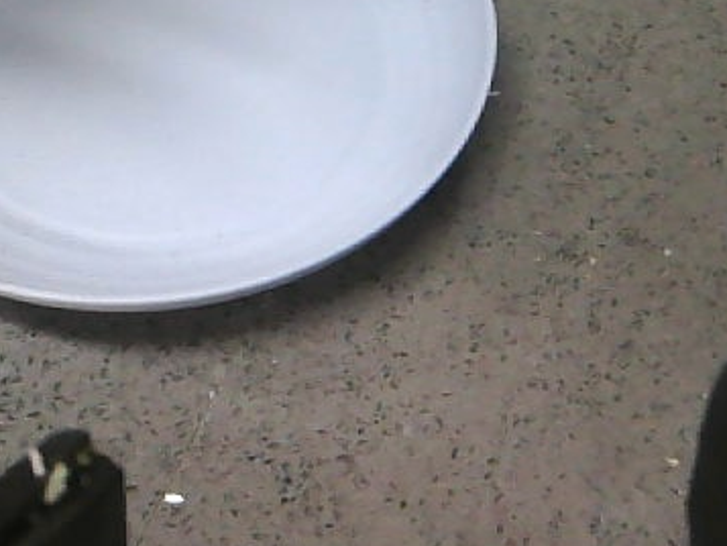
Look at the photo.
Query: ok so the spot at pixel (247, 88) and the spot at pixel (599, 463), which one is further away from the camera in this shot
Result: The spot at pixel (247, 88)
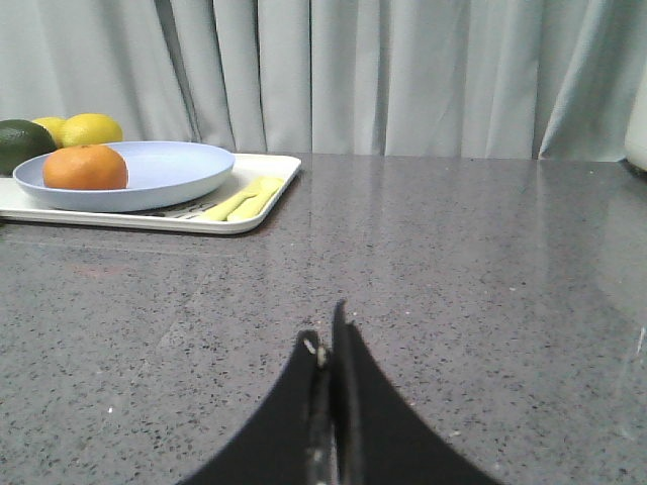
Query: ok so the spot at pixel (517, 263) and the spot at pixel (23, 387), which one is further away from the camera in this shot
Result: The spot at pixel (517, 263)
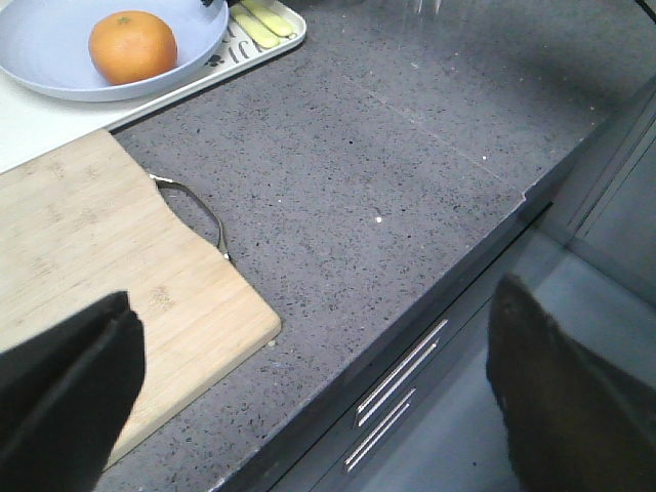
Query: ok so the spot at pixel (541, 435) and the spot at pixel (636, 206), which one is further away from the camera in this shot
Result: The spot at pixel (636, 206)
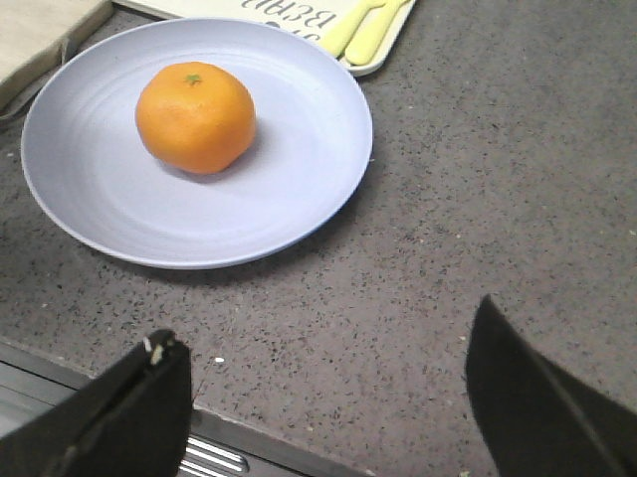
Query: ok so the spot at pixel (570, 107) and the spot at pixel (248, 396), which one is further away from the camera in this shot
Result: The spot at pixel (570, 107)
